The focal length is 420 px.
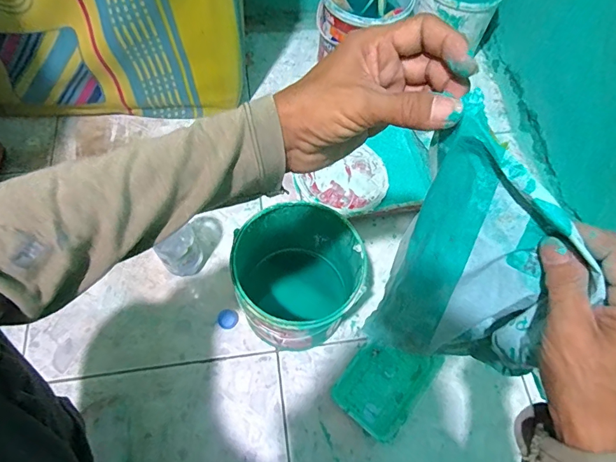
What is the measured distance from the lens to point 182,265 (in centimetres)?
68.4

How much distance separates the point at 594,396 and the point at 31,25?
89.3 cm

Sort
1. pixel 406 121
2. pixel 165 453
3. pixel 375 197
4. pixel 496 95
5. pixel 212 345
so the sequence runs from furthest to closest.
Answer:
pixel 496 95, pixel 375 197, pixel 212 345, pixel 165 453, pixel 406 121

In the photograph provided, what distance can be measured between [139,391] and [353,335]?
0.353m

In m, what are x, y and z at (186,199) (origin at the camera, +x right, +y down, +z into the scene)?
(-0.080, -0.021, 0.274)

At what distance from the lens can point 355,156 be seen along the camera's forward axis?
0.827 metres

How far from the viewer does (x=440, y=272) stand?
1.064 ft

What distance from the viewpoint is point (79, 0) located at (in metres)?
0.672

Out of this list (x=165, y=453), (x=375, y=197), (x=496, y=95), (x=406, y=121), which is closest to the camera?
(x=406, y=121)

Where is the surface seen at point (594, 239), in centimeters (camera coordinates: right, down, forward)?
(17.3, 0.5, 25.3)

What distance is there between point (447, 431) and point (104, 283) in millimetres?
620

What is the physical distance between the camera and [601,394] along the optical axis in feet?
0.796

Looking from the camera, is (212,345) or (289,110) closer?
(289,110)

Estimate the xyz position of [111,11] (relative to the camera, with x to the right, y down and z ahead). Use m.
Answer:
(-0.318, -0.355, 0.674)

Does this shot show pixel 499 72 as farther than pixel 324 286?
Yes

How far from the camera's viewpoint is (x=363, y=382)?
0.675m

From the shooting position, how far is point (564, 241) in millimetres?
260

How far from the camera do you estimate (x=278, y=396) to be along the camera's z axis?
662 millimetres

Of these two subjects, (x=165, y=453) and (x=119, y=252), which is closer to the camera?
(x=119, y=252)

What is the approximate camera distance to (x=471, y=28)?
87.9 centimetres

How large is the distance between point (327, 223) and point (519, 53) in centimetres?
66.2

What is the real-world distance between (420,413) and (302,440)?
0.635ft

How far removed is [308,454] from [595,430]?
47.6cm
